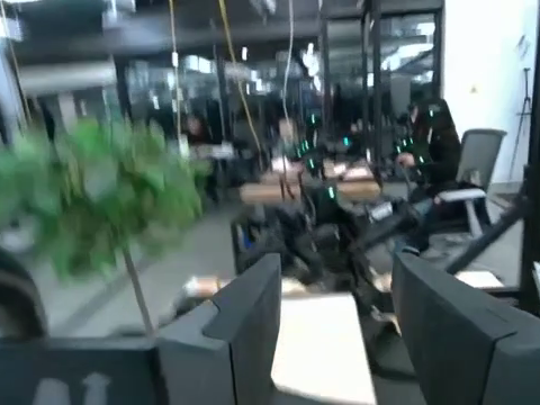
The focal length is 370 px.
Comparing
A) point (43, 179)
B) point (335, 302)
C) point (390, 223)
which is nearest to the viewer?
point (43, 179)

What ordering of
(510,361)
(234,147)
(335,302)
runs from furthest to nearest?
1. (234,147)
2. (335,302)
3. (510,361)

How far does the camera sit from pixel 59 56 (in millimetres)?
4508

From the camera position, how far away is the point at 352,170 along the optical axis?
2577 millimetres

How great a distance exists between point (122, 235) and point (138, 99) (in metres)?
4.725

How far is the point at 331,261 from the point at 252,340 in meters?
0.658

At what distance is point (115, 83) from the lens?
4.674m

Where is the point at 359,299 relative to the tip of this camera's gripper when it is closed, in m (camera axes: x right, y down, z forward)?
(0.164, 0.180, 0.625)

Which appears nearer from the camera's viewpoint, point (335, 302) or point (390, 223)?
point (335, 302)

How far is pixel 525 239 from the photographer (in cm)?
65.9

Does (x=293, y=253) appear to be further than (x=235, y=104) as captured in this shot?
No

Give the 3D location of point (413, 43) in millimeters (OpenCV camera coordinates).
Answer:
(1773, -1968, 4350)

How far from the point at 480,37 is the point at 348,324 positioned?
4856mm

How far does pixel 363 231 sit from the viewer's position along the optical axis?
0.734 meters

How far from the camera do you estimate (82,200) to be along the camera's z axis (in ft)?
1.268

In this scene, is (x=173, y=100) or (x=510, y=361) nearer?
(x=510, y=361)

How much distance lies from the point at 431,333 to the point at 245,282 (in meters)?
0.042

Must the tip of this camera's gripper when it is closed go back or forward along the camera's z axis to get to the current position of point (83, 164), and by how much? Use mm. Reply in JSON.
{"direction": "forward", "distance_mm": 276}

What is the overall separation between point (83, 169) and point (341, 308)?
366mm

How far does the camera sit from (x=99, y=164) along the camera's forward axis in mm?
387

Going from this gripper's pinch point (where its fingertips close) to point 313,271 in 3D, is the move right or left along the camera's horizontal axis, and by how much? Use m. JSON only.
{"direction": "right", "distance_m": 0.051}

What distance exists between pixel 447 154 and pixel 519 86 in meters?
2.554

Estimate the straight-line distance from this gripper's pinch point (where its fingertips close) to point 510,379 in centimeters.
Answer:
5.9

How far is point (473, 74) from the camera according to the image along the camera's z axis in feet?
13.784

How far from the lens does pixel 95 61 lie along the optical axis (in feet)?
15.091

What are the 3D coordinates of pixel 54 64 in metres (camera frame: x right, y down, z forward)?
(-2.504, -1.612, 4.503)

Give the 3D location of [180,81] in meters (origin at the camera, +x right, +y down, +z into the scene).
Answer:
(-1.100, -1.506, 4.670)
